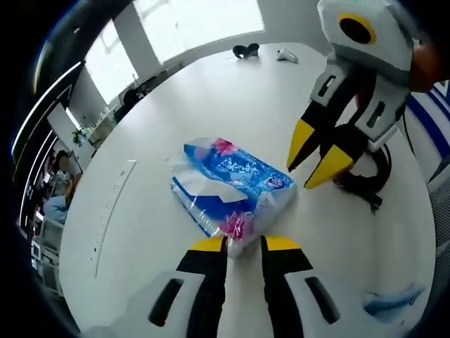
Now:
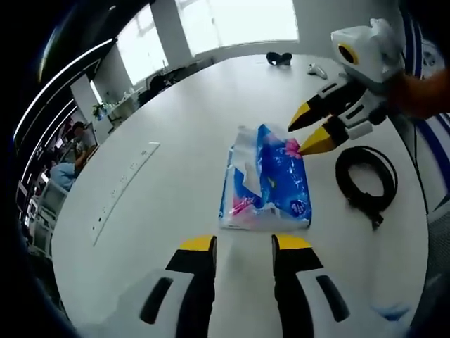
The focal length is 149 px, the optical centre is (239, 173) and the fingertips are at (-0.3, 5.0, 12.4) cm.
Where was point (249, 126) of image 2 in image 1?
[222, 124]
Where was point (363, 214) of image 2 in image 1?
[358, 198]
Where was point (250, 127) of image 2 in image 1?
[224, 124]
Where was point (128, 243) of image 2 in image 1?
[124, 269]
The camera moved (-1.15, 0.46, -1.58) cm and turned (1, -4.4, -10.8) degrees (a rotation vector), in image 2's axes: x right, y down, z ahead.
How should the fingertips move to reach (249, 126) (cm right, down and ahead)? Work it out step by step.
In image 1: (222, 124)
Lens distortion: small
With the camera's turn undone = (222, 124) rotated by (-1, 4.4, 10.8) degrees = (243, 126)
Shift in x = 243 − 249 = -6 px, too small to triangulate
Depth ≈ 28.5 cm
Right of the camera ≈ 2.0 cm
Down from the camera ≈ -9.4 cm
From the fingertips = (right, down, depth) − fingertips = (2.0, -9.4, 28.5) − (-0.3, 5.0, 12.4) = (2.3, -14.4, 16.1) cm
Between the fingers? no
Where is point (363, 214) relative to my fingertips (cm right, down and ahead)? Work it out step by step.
In image 1: (358, 198)
Lens distortion: too large to triangulate
Depth ≈ 13.1 cm
Right of the camera ≈ 15.2 cm
Down from the camera ≈ 5.0 cm
From the fingertips = (right, down, depth) − fingertips = (15.2, 5.0, 13.1) − (-0.3, 5.0, 12.4) = (15.5, 0.0, 0.7) cm
Between the fingers? no
